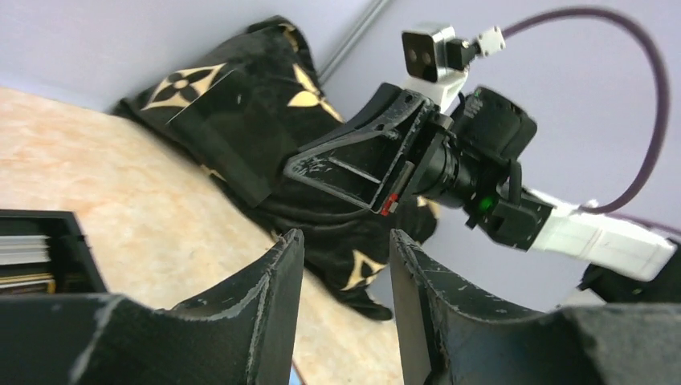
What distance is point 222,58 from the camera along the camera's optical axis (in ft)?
2.245

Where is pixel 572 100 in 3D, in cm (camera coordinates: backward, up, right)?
(-75.5, 20.2, 49.8)

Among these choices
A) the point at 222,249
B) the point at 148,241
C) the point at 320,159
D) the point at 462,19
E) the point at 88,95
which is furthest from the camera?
the point at 462,19

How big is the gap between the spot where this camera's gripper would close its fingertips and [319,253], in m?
0.550

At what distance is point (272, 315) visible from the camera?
0.079m

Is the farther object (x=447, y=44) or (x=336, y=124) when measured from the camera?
(x=336, y=124)

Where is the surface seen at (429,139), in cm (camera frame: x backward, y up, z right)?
(-28.1, 4.3, 6.7)

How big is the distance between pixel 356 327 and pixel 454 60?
54.2 cm

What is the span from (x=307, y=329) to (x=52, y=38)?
602mm

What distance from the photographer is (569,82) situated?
76.1 cm

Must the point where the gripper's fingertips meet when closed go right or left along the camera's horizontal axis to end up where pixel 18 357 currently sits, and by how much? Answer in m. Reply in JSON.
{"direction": "left", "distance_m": 0.029}

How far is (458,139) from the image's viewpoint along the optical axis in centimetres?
33.7

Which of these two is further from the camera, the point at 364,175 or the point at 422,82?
the point at 422,82

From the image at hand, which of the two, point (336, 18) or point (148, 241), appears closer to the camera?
point (148, 241)

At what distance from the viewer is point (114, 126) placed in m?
0.616

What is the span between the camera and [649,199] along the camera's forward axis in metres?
0.684

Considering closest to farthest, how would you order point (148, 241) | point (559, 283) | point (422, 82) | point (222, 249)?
1. point (422, 82)
2. point (148, 241)
3. point (222, 249)
4. point (559, 283)

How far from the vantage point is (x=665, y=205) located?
67.2cm

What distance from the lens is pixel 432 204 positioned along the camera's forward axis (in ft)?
2.792

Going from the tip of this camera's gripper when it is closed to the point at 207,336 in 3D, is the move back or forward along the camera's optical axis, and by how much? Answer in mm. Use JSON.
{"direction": "back", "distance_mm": 103}

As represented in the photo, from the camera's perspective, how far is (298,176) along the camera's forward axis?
259 millimetres

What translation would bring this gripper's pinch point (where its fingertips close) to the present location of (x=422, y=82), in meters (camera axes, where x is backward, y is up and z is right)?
(-0.155, 0.116, 0.067)

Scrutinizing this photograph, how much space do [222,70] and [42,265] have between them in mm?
474

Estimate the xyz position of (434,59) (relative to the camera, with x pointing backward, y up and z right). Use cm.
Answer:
(-27.7, 10.7, 7.1)

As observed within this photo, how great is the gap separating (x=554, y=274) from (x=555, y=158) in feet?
0.838

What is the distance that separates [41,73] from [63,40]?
6.8 centimetres

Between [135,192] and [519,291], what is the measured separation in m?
0.787
